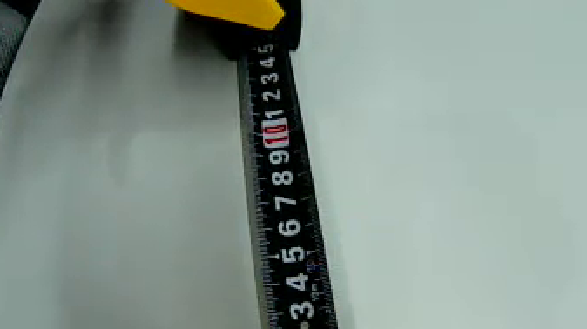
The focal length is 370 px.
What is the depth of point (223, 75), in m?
0.17
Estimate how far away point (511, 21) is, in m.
0.18
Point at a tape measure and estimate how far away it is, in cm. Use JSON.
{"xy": [290, 258], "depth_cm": 12.0}
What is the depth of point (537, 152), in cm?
15.2
